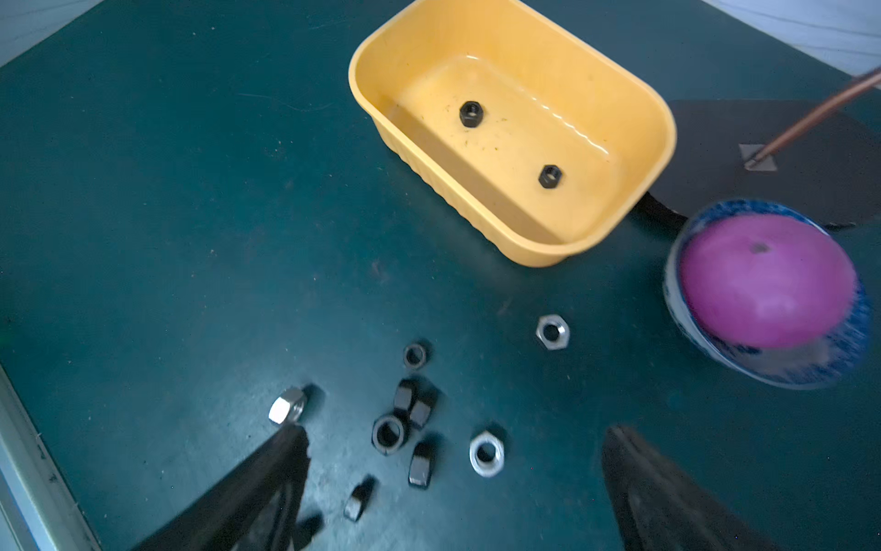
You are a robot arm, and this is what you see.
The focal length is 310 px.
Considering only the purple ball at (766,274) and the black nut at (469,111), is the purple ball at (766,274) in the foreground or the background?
The foreground
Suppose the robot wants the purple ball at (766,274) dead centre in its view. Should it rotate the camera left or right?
Right
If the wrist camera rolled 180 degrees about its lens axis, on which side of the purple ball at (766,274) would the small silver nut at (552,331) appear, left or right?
Right
